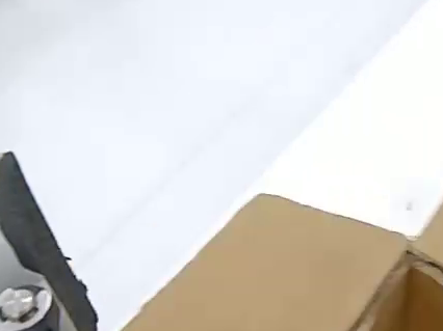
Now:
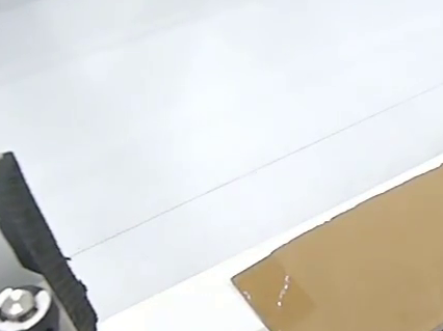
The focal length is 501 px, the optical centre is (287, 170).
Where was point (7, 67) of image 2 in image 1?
out of view
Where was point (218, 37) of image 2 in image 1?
[44, 91]
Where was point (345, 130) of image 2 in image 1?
[203, 146]
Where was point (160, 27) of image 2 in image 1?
out of view
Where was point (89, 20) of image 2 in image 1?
out of view
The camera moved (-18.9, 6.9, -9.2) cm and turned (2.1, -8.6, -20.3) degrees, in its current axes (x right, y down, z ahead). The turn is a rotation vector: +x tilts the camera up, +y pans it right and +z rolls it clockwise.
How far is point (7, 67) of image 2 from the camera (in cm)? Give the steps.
Match in image 1: out of view, so can't triangulate
Depth ≈ 182.1 cm
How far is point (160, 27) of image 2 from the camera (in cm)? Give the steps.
Match in image 1: out of view, so can't triangulate
Depth ≈ 200.4 cm
